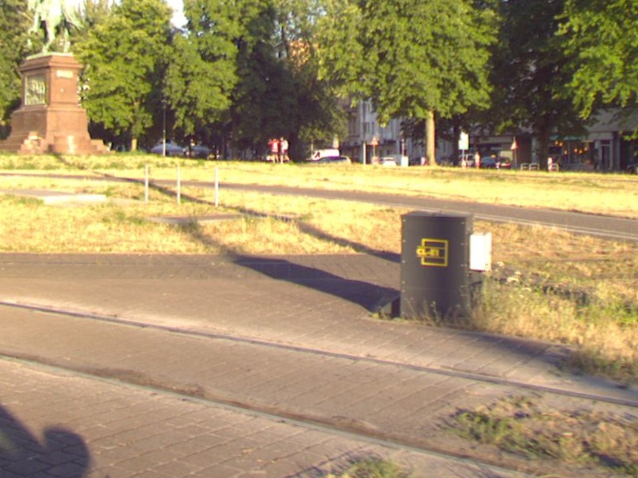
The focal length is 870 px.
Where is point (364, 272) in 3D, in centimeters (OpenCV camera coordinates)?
(54, 39, 1095)

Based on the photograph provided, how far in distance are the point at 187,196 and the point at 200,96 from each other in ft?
129

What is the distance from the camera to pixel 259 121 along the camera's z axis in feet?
211

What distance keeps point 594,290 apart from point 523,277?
198 centimetres

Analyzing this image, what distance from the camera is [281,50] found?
70.0 metres

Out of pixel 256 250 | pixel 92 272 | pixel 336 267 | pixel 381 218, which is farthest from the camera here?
pixel 381 218

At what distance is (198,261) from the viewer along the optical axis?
472 inches

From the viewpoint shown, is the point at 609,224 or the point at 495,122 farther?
the point at 495,122

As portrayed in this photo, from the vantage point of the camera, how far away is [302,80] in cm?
6955

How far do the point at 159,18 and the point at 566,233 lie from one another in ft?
196

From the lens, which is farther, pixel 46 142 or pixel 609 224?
pixel 46 142

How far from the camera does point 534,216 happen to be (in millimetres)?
17537

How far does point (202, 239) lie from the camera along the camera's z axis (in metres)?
14.0

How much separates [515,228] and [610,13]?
28796 millimetres

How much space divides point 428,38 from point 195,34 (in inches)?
1016

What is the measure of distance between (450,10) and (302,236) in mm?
32108

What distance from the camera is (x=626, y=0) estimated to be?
37.2 metres

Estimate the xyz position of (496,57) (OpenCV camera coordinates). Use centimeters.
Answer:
(1056, -1058, 5231)

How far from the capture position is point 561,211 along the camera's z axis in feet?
64.0

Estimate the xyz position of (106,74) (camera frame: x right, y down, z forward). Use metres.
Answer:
(-17.17, -12.79, 68.50)

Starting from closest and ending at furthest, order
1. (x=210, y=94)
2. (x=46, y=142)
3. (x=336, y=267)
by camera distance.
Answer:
(x=336, y=267) → (x=46, y=142) → (x=210, y=94)

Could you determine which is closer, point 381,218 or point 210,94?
point 381,218

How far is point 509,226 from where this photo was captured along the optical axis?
16.1 m
